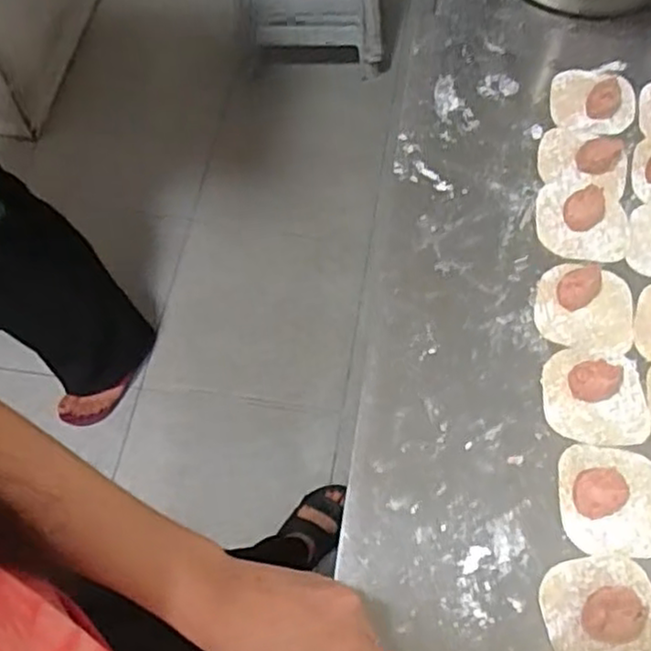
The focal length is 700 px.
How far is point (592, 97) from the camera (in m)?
0.638
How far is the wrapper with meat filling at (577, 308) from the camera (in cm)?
55.9
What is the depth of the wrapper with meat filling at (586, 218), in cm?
59.1
